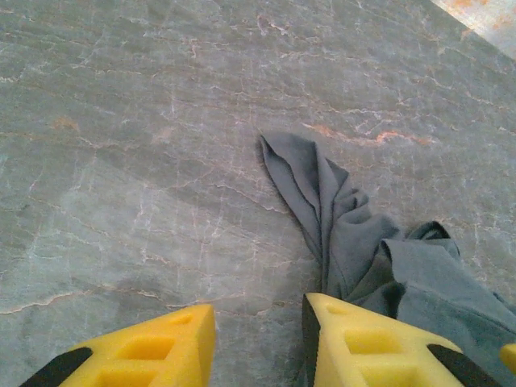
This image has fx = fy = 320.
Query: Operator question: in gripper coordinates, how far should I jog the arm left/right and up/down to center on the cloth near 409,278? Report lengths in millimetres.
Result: right by 98 millimetres, then down by 66 millimetres
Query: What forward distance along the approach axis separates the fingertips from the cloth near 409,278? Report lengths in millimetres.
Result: approximately 93 millimetres
